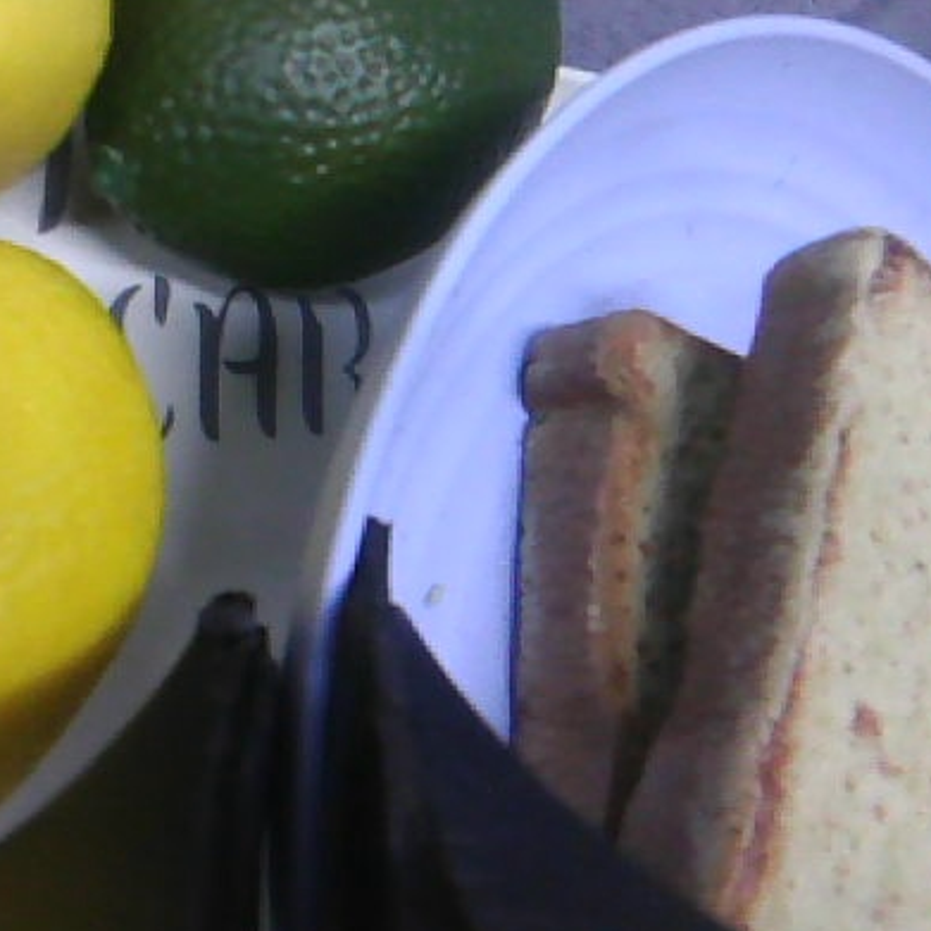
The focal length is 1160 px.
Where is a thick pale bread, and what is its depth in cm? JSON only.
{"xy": [627, 396], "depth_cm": 16.9}
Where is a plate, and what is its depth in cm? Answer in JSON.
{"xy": [753, 136], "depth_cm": 19.0}
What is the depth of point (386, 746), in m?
0.087
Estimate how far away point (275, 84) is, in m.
0.167
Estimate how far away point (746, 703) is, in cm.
14.0
